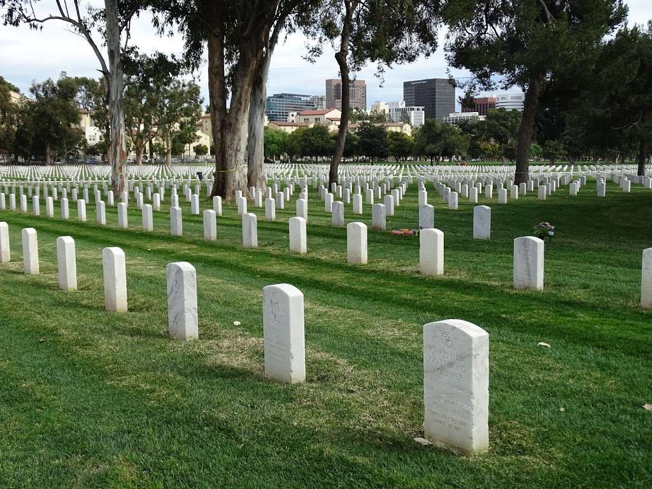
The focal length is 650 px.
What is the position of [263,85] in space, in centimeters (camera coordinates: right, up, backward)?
(-263, 677, -2777)

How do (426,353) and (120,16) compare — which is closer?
(426,353)

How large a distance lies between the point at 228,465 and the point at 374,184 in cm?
2583

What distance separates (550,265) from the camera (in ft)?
35.8

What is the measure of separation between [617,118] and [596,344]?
31636 millimetres

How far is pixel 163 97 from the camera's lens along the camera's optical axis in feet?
230

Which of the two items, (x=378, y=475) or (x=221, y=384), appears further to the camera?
(x=221, y=384)

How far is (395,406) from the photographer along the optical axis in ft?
16.8

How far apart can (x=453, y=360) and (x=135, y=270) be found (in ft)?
27.1

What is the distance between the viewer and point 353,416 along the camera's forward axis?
4.95 meters

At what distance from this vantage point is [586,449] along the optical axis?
4258 millimetres

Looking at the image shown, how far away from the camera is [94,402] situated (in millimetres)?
5316

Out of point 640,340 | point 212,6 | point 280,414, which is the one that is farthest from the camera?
point 212,6

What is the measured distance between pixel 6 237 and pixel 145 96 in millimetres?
60038

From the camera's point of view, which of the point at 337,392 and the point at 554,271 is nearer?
the point at 337,392

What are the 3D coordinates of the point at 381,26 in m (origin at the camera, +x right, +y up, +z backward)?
(2.51, 9.94, -29.81)

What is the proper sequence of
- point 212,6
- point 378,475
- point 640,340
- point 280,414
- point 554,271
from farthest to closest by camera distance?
point 212,6
point 554,271
point 640,340
point 280,414
point 378,475

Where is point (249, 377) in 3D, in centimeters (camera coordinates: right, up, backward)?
(-68, -120, -587)

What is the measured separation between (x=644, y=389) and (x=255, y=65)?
73.5 ft

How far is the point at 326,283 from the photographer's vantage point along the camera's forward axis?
1012cm

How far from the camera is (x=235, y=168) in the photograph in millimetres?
25938

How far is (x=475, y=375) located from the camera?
4.18 metres

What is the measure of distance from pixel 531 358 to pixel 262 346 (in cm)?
264
